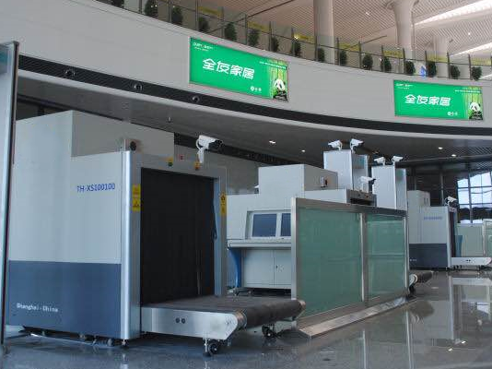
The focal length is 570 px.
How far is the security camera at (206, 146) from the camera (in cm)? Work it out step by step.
Edges: (219, 139), (199, 163)
Real span: about 36.2 cm
Span in the image = sqrt((219 - 199)^2 + (163 - 139)^2) = 31 px
Depth = focal length * real span / span in the image = 570 * 36.2 / 31 = 665.6 cm
